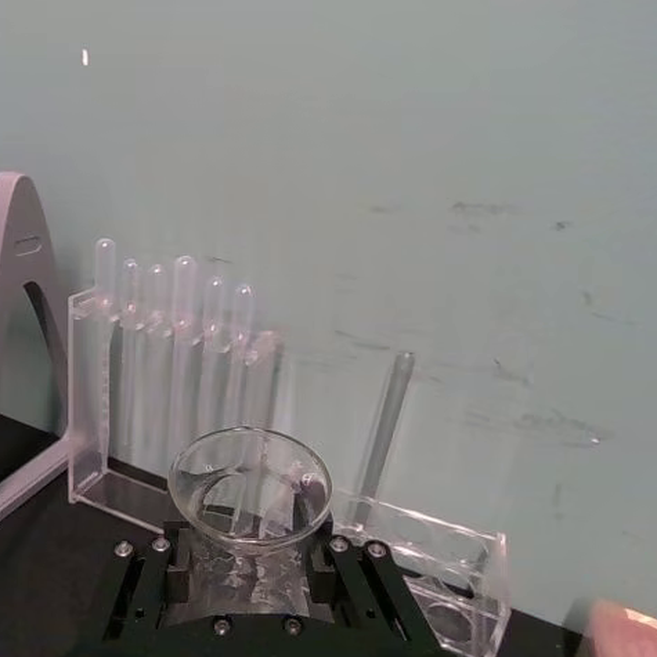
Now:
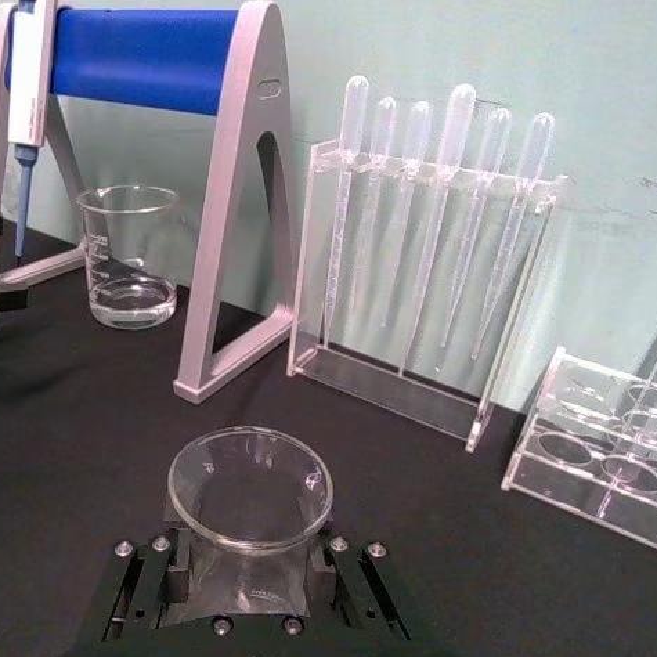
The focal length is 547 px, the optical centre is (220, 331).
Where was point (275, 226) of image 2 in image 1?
[55, 358]
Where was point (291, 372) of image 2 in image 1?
[72, 500]
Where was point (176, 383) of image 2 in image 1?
out of view
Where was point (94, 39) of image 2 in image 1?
out of view
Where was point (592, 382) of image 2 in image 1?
hidden
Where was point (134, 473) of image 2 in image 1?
out of view
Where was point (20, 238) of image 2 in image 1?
out of view
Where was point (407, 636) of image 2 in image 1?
on the gripper
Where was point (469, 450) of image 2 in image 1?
hidden
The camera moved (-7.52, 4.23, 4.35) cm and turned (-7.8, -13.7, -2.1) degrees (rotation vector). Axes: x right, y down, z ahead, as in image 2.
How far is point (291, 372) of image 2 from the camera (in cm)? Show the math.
In image 1: (72, 500)
Lens distortion: small
With the camera's turn undone = (72, 500) rotated by (7.8, 13.7, 2.1) degrees = (204, 414)
Disparity in x = 204 - 291 = -87 px
Pixels from centre = 204 - 220 = -16 px
Depth = (focal length * move right - pixels from centre * move ahead) / disparity = (547 * (-7.52) - (-16) * 4.35) / (-87) = (-4113.44 - (-69.6)) / (-87) = -4043.84 / (-87) = 46.5 cm
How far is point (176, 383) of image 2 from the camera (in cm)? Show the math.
In image 1: out of view, so can't triangulate
Depth ≈ 42.6 cm
